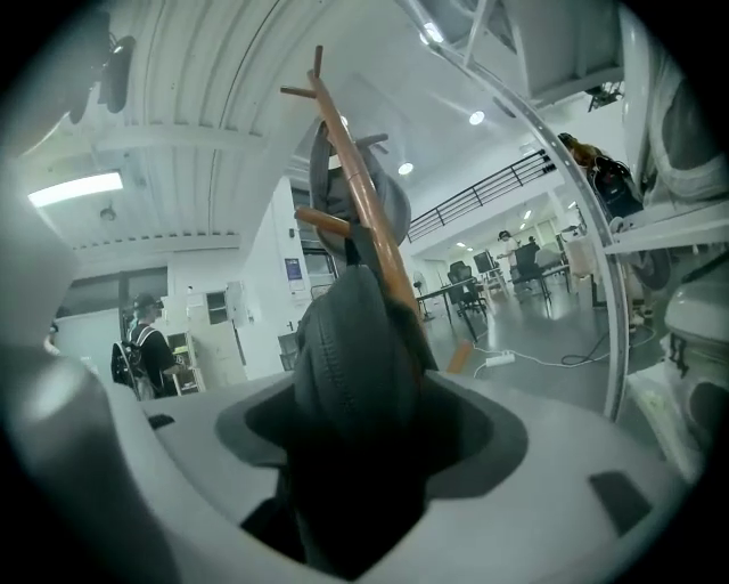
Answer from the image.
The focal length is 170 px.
Question: Could you check if the spot at <229, 268> is closer to the camera than 3.5m? Reply YES or NO.
Answer: YES.

Question: What's the camera's distance to the spot at <349, 203>? (in m) Reply in plain English.
Answer: 0.25m.

Question: the depth at the spot at <477, 365>? (in m) Reply in plain English.
Answer: Depth: 1.23m.

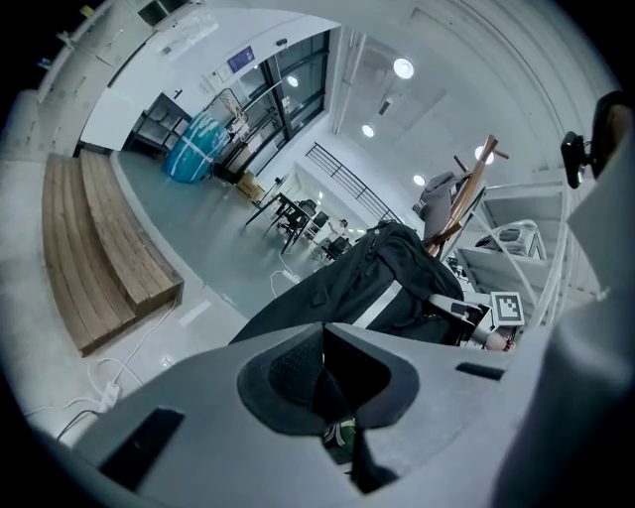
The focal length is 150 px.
Question: Could you check if the backpack located at <383, 288> is closer to the camera than 0.13m? Reply YES or NO.
Answer: NO.

Question: What's the camera's distance to the spot at <338, 129>? (in m) Reply in plain English.
Answer: 5.28m.

Question: the depth at the spot at <388, 212>? (in m) Reply in plain English.
Answer: Depth: 5.93m.

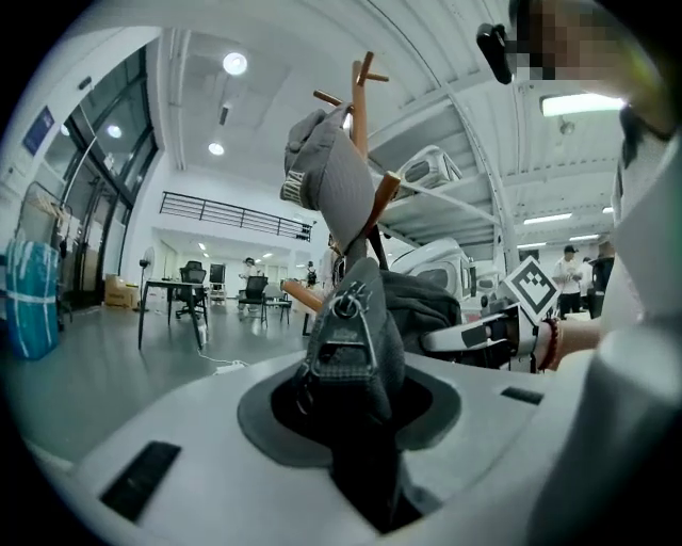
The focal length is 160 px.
Question: Could you check if the spot at <223, 319> is closer to the camera than 6m? Reply YES or NO.
Answer: YES.

Question: What's the camera's distance to the spot at <418, 227>? (in m) Reply in plain English.
Answer: 0.91m.

Question: the depth at the spot at <454, 275>? (in m) Reply in plain English.
Answer: Depth: 0.48m.

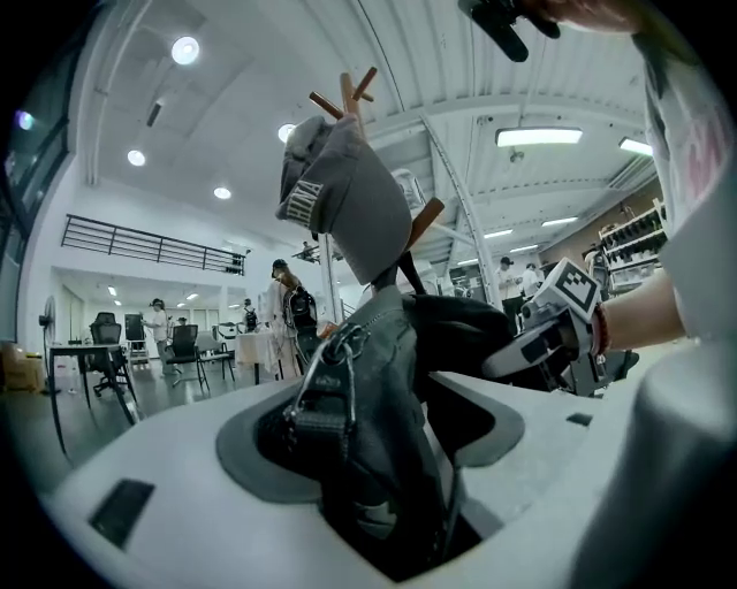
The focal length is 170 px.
Question: Could you check if the spot at <228, 326> is closer to the camera than 7.8m? Reply YES or NO.
Answer: YES.

Question: What's the camera's distance to the spot at <465, 308>? (in m) Reply in plain English.
Answer: 0.18m.

Question: the depth at the spot at <390, 264>? (in m) Reply in plain English.
Answer: Depth: 0.17m.

